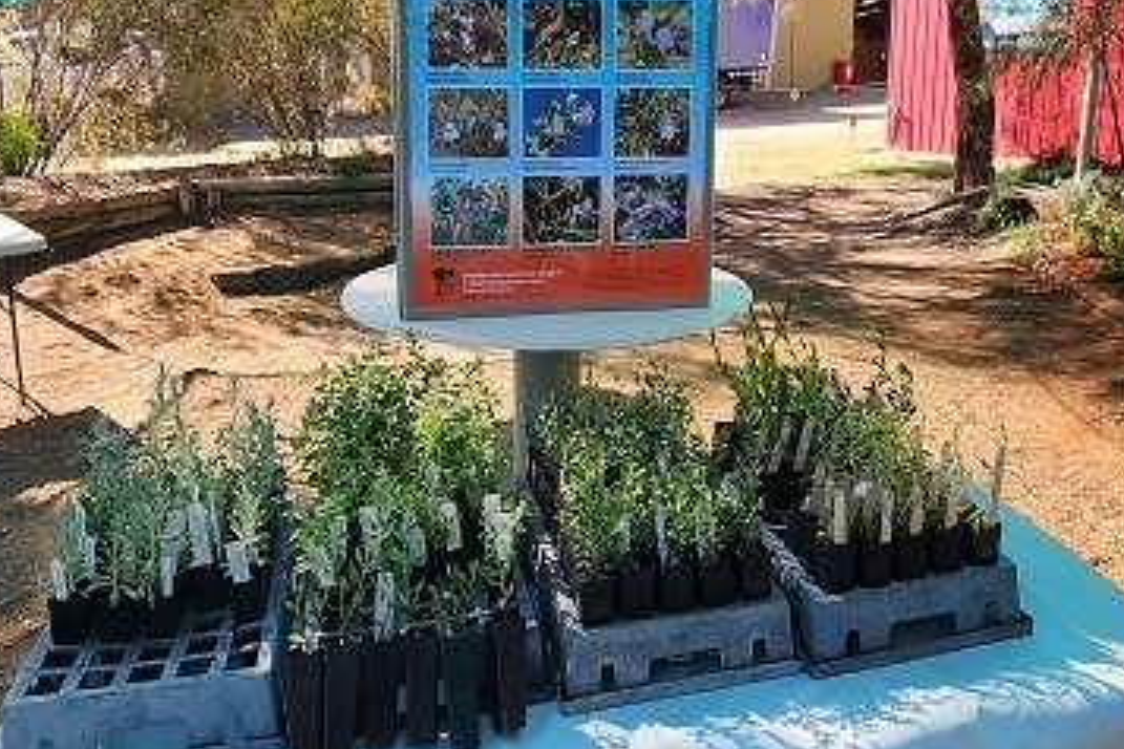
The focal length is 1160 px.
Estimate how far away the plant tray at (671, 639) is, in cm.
166.9
